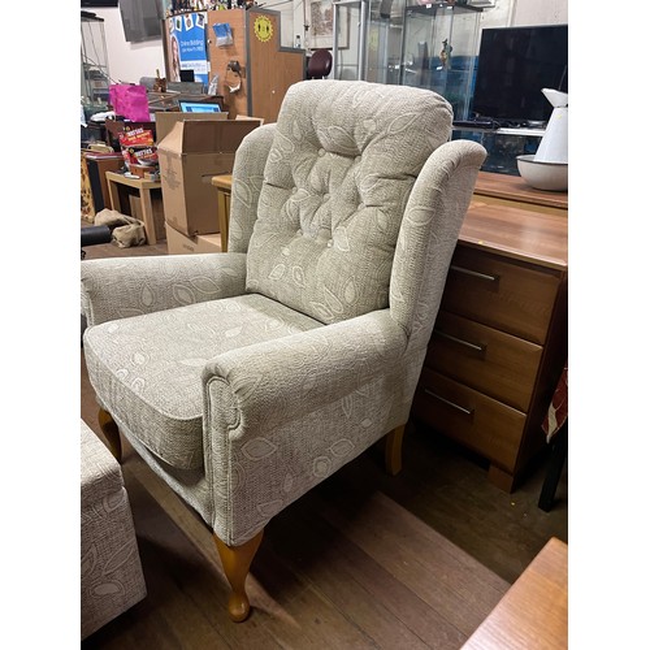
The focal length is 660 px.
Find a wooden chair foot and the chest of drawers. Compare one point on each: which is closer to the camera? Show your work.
Wooden chair foot: pixel (238, 573), depth: about 132.2 cm
Chest of drawers: pixel (499, 336), depth: about 155.3 cm
Compare the depths: 132.2 < 155.3
Closer to the camera: wooden chair foot
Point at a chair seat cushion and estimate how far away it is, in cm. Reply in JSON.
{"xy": [176, 364], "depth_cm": 139.0}
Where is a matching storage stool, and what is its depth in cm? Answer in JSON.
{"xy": [104, 540], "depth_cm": 120.5}
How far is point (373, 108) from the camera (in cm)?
148.5
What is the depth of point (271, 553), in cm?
150.3
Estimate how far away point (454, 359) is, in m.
1.674
